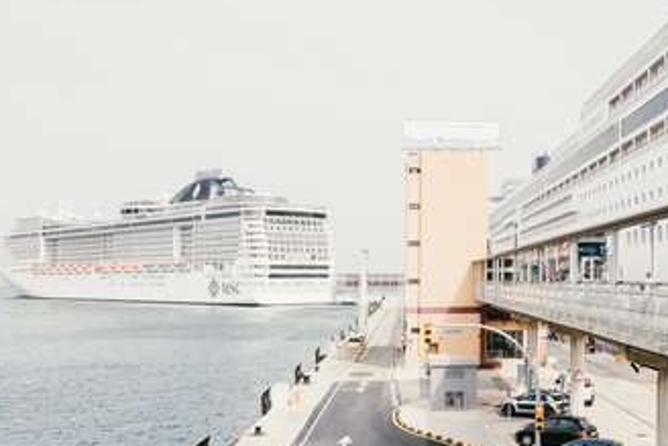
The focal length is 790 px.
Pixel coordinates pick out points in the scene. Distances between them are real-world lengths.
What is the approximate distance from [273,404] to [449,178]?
69.7 feet

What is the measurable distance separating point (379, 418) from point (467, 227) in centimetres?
2121

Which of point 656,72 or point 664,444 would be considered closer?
point 664,444

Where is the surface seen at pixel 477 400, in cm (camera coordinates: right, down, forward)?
(780, 963, 4218)

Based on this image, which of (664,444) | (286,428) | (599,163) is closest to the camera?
(664,444)

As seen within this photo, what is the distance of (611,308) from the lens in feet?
65.6

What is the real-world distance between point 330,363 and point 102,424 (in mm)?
18103

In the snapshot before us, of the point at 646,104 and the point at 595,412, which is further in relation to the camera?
the point at 646,104

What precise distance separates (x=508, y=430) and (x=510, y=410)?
329 cm

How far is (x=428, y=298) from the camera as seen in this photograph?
2165 inches

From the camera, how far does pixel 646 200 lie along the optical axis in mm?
49315

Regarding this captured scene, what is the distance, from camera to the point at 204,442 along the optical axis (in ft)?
96.4

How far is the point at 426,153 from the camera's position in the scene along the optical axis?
55767 millimetres

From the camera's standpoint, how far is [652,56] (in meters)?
52.3

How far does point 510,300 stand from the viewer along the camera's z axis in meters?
39.5

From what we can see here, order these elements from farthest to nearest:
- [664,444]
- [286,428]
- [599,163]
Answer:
[599,163] → [286,428] → [664,444]

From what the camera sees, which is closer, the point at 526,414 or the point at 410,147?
the point at 526,414

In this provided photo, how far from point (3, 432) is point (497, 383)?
28.8 meters

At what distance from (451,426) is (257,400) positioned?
25254 mm

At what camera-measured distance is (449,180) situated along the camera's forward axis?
182 feet

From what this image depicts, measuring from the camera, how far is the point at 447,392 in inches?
1533

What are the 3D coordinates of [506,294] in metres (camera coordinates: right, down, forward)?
(9.20, 3.81, 41.52)

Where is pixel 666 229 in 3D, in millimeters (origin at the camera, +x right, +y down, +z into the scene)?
(18259, 320, 41797)
